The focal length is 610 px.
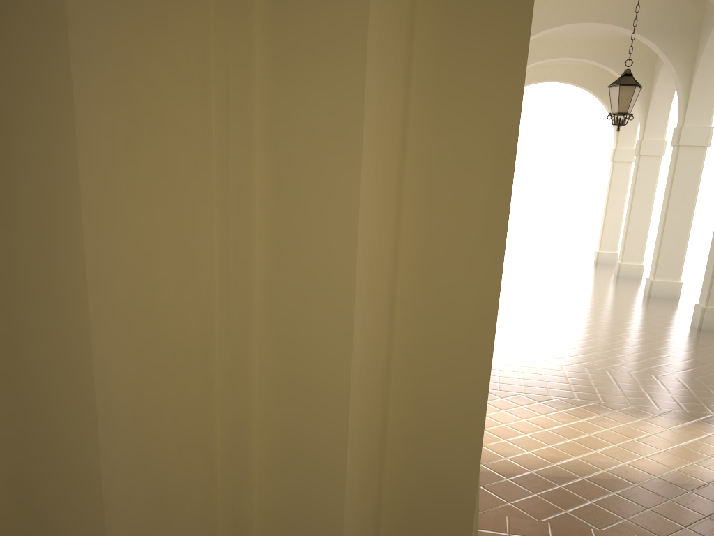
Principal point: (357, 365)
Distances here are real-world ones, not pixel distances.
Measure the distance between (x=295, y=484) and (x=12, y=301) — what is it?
1092mm

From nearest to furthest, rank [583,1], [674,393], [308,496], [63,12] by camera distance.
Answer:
[63,12], [308,496], [674,393], [583,1]

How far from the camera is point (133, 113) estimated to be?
1.18 m

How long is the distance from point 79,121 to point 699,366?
31.6 feet

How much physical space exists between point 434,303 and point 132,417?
1716 mm

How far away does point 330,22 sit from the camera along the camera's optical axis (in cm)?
160

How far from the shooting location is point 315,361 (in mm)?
1869

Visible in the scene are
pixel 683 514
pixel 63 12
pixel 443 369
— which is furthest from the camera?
pixel 683 514

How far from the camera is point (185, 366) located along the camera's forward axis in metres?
1.51

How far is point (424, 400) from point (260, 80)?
1.64m

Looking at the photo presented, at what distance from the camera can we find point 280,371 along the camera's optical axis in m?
1.90

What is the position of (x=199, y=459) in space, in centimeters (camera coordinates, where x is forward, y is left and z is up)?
(165, 43, -25)

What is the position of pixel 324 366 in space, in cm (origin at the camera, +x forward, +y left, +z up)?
(187, 10, 0)

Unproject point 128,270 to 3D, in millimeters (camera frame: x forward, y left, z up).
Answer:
(1222, 457, 190)

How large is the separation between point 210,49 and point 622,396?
277 inches

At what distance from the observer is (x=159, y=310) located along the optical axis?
1.36 meters

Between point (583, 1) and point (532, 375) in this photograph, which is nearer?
point (532, 375)

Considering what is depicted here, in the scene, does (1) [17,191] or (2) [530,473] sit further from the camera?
(2) [530,473]

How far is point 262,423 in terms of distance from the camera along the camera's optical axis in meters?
1.96

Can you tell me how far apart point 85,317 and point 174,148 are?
0.47 m

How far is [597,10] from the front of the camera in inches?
546

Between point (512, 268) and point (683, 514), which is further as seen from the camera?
point (512, 268)

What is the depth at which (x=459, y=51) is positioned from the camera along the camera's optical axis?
8.06 feet
